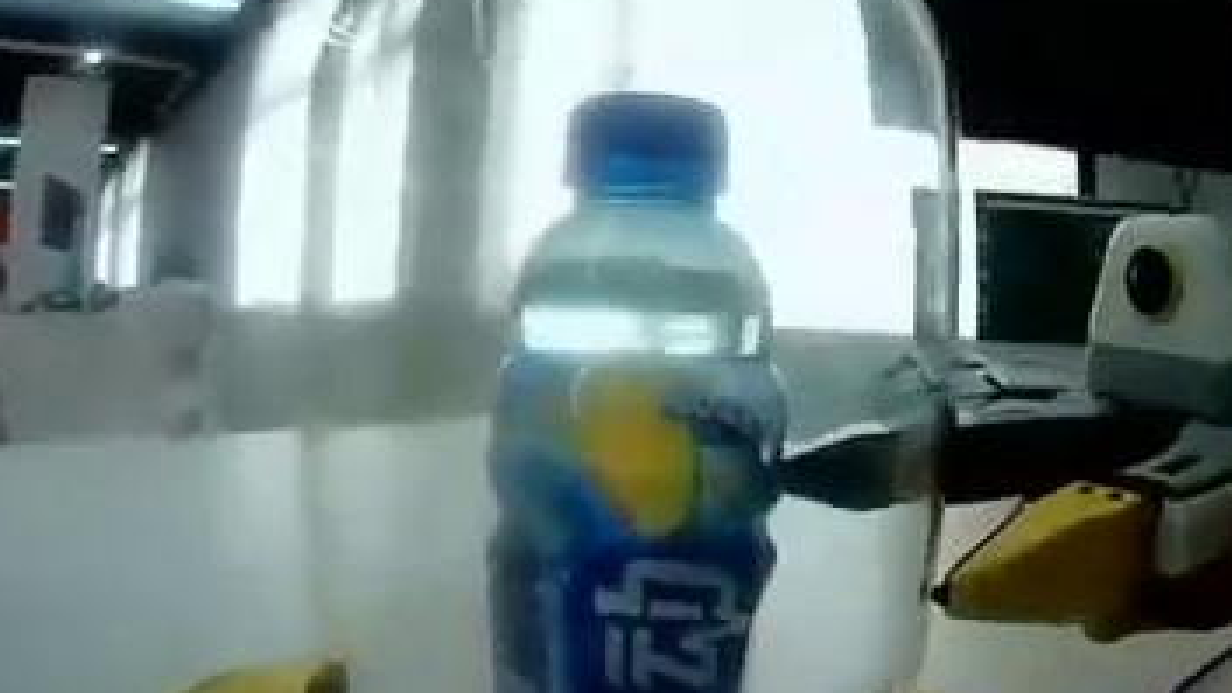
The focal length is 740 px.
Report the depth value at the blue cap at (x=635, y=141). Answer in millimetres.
154 millimetres.

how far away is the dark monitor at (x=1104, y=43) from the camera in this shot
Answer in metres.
0.846 metres.

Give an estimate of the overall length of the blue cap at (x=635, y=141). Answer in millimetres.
34 millimetres.

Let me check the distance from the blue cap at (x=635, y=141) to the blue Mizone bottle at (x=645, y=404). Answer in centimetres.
5.6 centimetres.

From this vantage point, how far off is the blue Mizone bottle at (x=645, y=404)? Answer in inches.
5.7 inches.

